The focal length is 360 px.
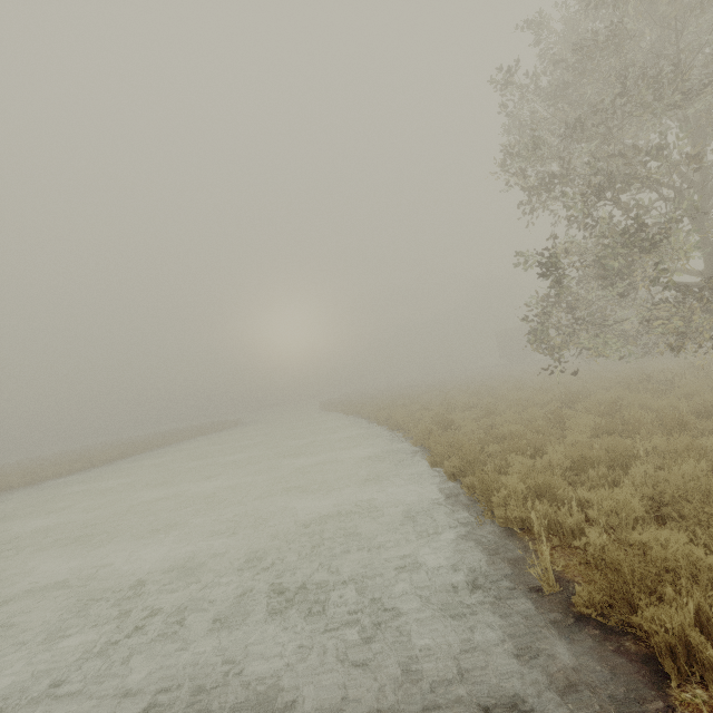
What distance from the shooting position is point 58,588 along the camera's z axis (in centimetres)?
635

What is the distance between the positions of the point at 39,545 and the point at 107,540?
224 centimetres

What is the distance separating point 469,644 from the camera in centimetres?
334

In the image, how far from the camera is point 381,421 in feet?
58.9

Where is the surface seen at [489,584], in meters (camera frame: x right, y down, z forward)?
(1.54, 2.64, 4.12)

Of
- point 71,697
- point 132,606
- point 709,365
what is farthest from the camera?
point 709,365

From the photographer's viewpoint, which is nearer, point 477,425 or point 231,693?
point 231,693

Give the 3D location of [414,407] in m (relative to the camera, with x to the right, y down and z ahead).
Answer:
(3.08, 2.67, 18.77)

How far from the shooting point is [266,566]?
18.8 feet

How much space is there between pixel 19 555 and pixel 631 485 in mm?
12809

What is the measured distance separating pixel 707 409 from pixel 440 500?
21.3 feet

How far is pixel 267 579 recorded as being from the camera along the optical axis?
5.29 metres

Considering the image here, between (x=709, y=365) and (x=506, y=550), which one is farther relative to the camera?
(x=709, y=365)

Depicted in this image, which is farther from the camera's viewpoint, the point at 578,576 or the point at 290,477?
the point at 290,477

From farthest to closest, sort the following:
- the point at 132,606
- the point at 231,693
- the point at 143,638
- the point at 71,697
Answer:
the point at 132,606 → the point at 143,638 → the point at 71,697 → the point at 231,693

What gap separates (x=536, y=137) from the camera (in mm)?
9727

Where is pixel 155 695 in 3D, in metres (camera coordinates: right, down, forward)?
(-1.93, 3.26, 3.43)

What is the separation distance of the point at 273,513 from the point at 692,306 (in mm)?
11024

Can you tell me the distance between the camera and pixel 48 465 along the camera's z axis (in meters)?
24.1

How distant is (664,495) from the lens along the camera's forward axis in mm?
4348

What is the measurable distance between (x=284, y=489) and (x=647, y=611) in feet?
29.5

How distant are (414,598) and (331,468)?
26.2 ft

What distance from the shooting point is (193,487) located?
12922mm
